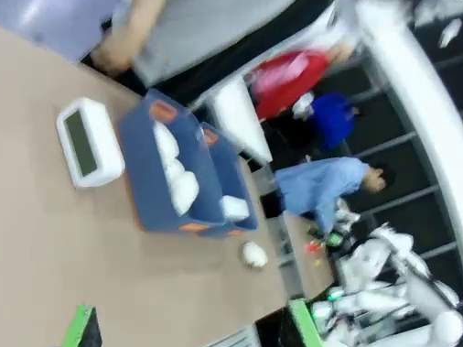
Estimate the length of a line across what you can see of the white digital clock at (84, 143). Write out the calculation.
Actual size ~ 8.7 cm
Edges: (63, 150), (115, 134)
Size in the image = sqrt((115 - 63)**2 + (150 - 134)**2) = 54 px
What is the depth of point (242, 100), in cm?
170.9
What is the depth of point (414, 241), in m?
3.937
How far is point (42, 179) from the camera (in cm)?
44.9
